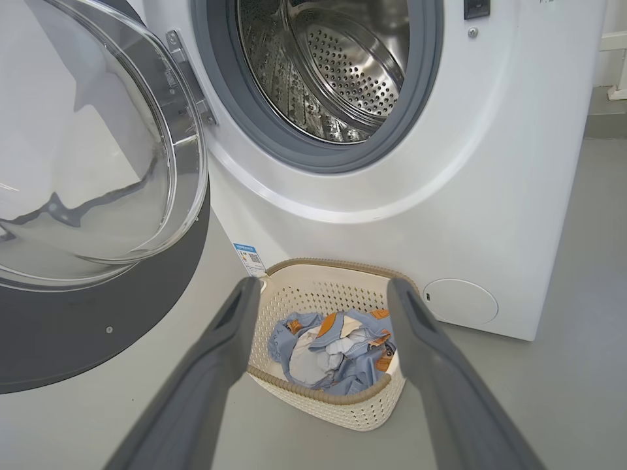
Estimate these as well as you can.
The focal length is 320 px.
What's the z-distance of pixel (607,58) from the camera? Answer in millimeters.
823
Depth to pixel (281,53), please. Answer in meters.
0.598
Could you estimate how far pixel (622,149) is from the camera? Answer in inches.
31.3
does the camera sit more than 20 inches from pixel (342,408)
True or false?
False.
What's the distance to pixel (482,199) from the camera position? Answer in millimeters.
364
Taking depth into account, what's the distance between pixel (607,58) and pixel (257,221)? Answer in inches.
39.7
